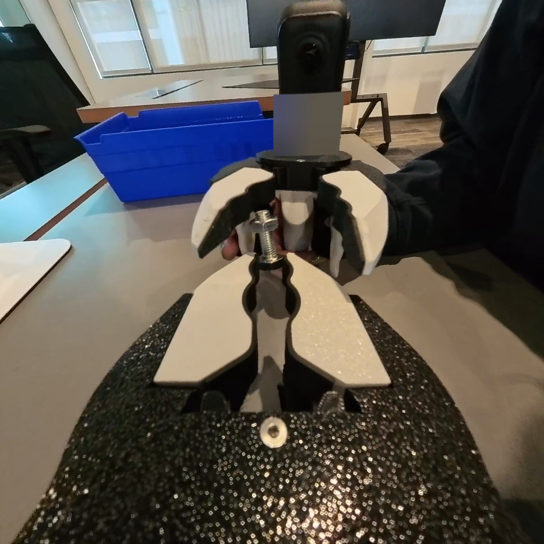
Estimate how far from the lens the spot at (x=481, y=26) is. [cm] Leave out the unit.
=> 295
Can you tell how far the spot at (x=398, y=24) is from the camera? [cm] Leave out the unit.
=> 205
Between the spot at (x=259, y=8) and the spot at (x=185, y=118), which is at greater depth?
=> spot at (x=259, y=8)
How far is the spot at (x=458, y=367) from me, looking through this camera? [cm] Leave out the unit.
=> 17
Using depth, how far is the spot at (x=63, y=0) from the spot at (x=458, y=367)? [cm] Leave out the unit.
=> 485
